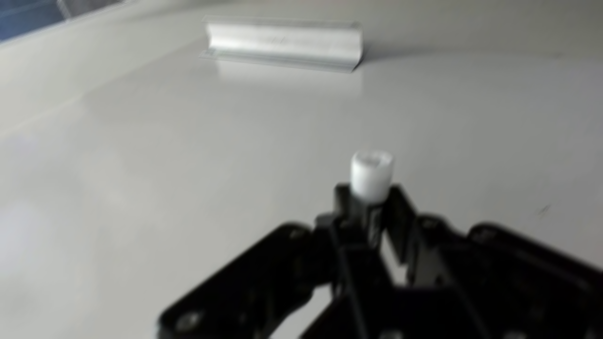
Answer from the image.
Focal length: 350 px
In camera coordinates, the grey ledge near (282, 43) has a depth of 57.1 cm.
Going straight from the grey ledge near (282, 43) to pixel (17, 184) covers 40.6 cm.
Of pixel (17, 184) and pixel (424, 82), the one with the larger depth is pixel (424, 82).
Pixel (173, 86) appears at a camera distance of 53.5 cm.
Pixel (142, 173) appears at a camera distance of 36.1 cm.
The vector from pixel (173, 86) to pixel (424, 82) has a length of 36.9 cm.
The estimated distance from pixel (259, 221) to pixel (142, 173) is 15.6 cm.
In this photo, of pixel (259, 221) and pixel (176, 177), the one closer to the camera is pixel (259, 221).
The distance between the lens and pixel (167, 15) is 99.9 cm.
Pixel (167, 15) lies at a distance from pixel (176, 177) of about 83.8 cm.
